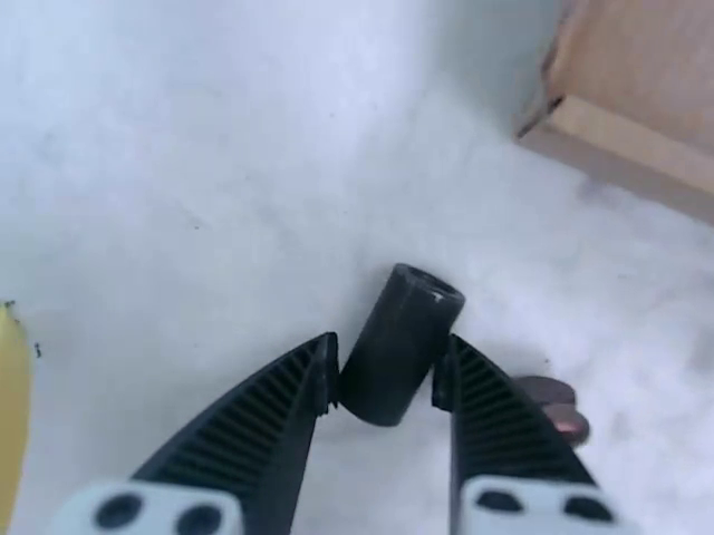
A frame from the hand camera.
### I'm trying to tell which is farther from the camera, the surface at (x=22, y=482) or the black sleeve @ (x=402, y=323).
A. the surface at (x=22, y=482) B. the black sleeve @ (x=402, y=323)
A

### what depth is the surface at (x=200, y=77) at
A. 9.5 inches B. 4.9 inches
B

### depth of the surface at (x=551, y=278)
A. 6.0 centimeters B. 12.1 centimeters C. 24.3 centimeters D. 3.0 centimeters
B

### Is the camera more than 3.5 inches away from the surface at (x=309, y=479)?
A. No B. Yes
B

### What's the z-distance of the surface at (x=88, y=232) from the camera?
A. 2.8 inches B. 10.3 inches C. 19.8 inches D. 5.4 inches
D

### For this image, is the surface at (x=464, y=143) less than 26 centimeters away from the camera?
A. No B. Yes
B

